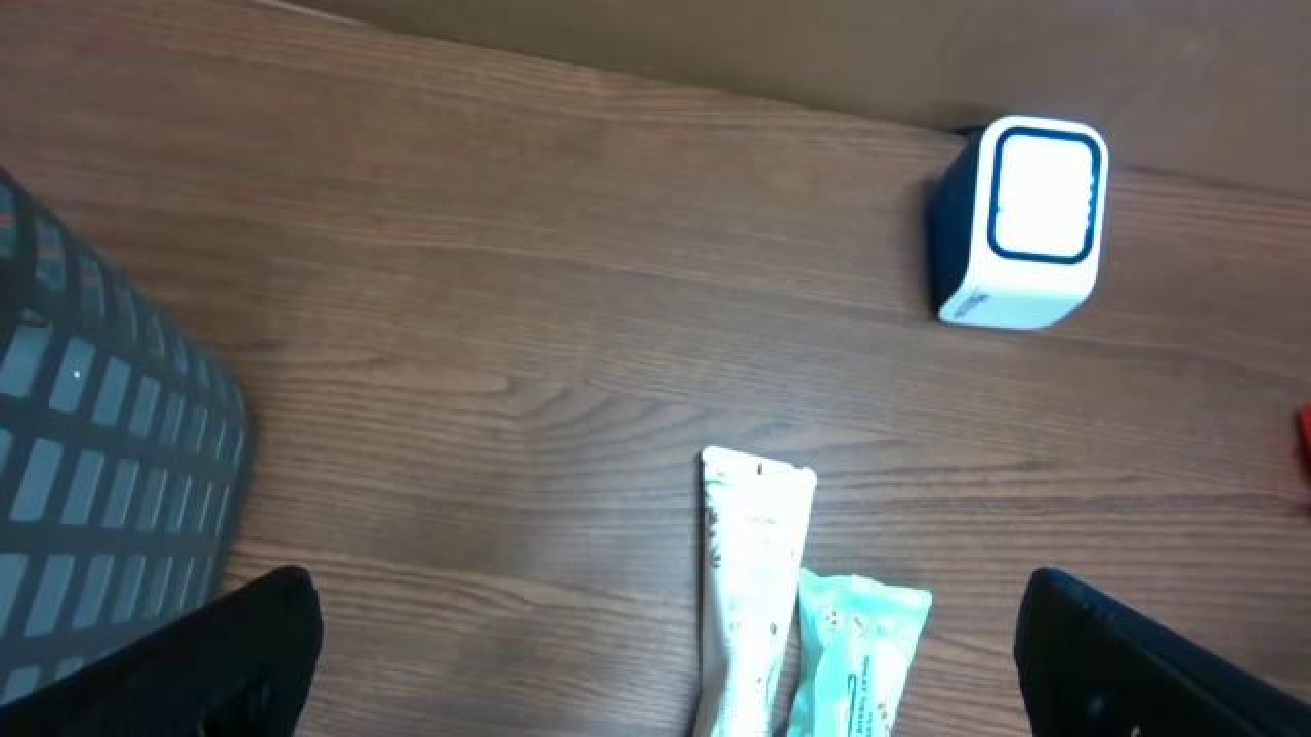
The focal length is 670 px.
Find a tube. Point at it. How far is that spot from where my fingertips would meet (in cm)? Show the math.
Where the fingertips would meet: at (652, 606), depth ≈ 9.5 cm
Tube: at (758, 488), depth ≈ 42.0 cm
Forward = object depth − fingertip depth = 42.0 − 9.5 = 32.5 cm
Right of the fingertips ≈ 6.4 cm
Down from the fingertips ≈ 4.0 cm
Straight-line distance = √(forward² + right² + down²) = √(32.5² + 6.4² + 4.0²) = 33.4 cm
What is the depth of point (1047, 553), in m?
0.438
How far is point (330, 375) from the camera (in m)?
0.424
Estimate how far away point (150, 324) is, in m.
0.281
